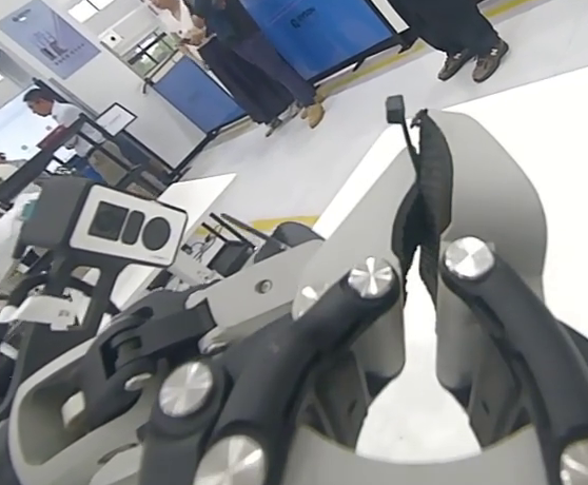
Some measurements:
Let me check the distance from the surface at column 333, row 36 to the surface at column 22, row 109. Answer in a sentence.
The real-world distance between the surface at column 333, row 36 and the surface at column 22, row 109 is approximately 2.68 meters.
Which is farther out, the surface at column 252, row 180 or the surface at column 230, row 428? Answer in a sentence.
Of the two, the surface at column 252, row 180 and the surface at column 230, row 428, the farther is the surface at column 252, row 180.
Range to the surface at column 333, row 36? Answer in a sentence.
The surface at column 333, row 36 lies at roughly 3.43 meters from the camera.
what is distance of the surface at column 475, row 315 to the camera
Answer in a sentence.
Seen from the camera, the surface at column 475, row 315 lies at a depth of 0.08 meters.
What distance is the surface at column 22, row 109 from the camera at? Answer in a sentence.
Looking through the camera, the surface at column 22, row 109 is about 4.49 meters away.
Where along the depth axis is the surface at column 50, row 22, counting from the camera? Answer in a sentence.
Relative to the camera, the surface at column 50, row 22 sits at a depth of 4.61 meters.
What's the spatial distance between the surface at column 252, row 180 and the surface at column 50, row 22? Answer in a sentence.
From the surface at column 252, row 180 to the surface at column 50, row 22 it is 2.53 meters.
